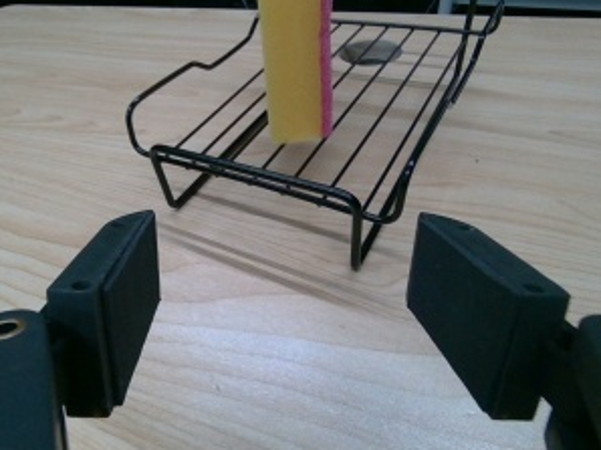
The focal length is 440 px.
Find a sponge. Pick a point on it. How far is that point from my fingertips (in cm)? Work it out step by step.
Where the fingertips would meet: pixel (283, 253), depth ≈ 11.2 cm
Sponge: pixel (295, 7), depth ≈ 17.4 cm
Forward = object depth - fingertip depth = 17.4 - 11.2 = 6.2 cm
Right of the fingertips ≈ 1.0 cm
Down from the fingertips ≈ -9.4 cm
Distance = √(forward² + right² + down²) = √(6.2² + 1.0² + (-9.4)²) = 11.3 cm
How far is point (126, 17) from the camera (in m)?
0.509
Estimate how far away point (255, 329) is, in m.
0.187
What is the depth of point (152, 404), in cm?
17.0
